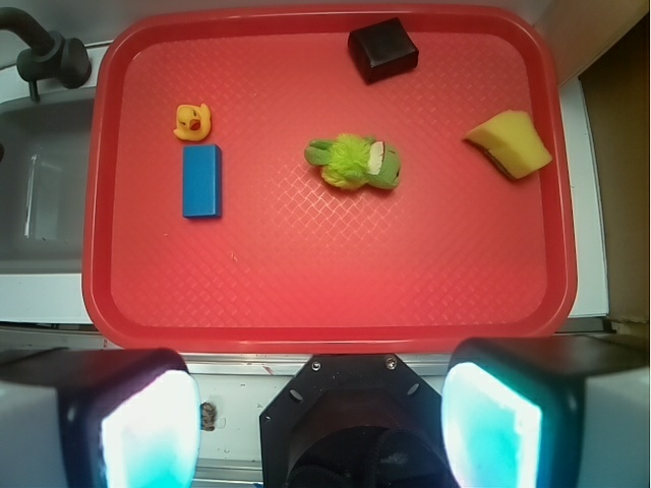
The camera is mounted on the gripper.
- pixel of the green animal: column 355, row 164
- camera-to-yellow rubber duck distance: 11.0 inches
- distance camera to the black block: 10.9 inches
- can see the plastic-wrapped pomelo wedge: no
- the red tray at column 326, row 295 camera depth: 11.2 inches
